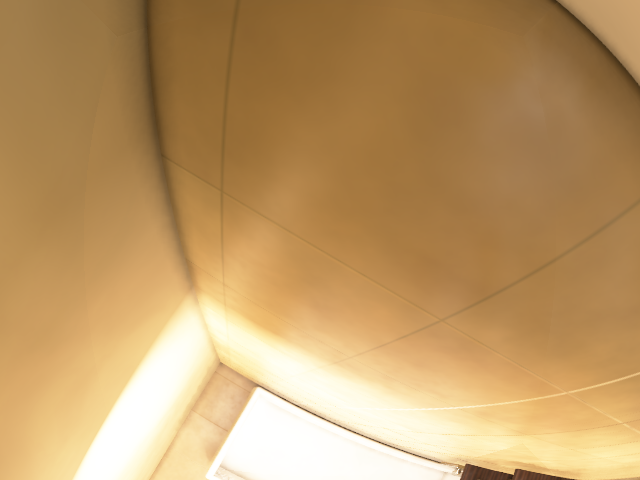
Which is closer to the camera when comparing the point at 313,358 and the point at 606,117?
the point at 606,117

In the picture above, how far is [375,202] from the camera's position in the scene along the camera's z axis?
0.789 feet

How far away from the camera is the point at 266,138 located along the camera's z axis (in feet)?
0.786

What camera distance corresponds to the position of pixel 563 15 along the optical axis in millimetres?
82

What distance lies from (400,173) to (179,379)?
1292 millimetres

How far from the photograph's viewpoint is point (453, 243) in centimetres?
23.3

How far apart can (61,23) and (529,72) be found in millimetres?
295

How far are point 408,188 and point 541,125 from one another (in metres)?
0.107

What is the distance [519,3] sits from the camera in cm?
9.0

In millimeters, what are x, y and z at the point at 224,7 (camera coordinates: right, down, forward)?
(-66, -161, 157)

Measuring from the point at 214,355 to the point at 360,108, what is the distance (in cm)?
192.7

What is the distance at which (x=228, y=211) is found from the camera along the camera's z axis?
357 mm

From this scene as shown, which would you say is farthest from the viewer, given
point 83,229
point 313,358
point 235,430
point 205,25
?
point 235,430

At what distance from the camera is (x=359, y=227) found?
0.894ft

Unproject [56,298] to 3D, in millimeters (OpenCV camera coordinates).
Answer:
(-304, 67, 248)

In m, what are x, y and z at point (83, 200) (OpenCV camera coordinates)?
(-0.241, -0.040, 0.238)

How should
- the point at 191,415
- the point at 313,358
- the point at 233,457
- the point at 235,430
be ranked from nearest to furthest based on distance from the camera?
the point at 313,358 → the point at 235,430 → the point at 233,457 → the point at 191,415

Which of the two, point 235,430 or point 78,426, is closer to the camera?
point 78,426

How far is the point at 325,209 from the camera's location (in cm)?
27.5

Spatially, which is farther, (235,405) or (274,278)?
(235,405)

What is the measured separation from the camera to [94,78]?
0.174 metres

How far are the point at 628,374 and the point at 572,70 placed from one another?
1.382 ft

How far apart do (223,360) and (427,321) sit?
6.872 feet
